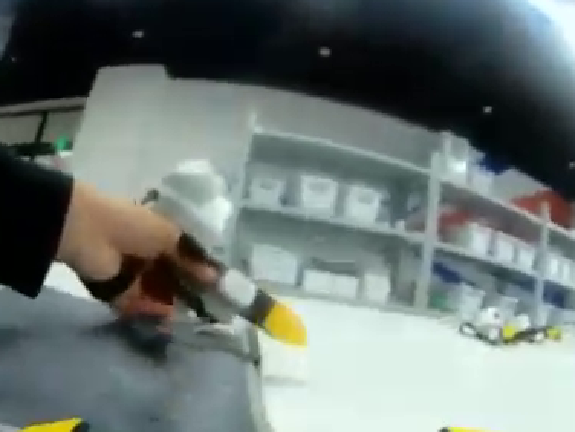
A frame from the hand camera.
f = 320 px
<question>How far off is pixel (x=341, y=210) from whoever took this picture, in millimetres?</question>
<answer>2450 mm</answer>
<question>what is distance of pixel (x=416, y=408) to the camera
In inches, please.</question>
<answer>8.6 in</answer>
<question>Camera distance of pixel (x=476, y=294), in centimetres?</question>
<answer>297.0 cm</answer>
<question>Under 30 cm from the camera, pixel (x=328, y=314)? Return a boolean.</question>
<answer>False</answer>
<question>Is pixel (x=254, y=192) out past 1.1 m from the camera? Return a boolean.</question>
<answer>True</answer>
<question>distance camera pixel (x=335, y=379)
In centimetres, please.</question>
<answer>27.8 cm</answer>
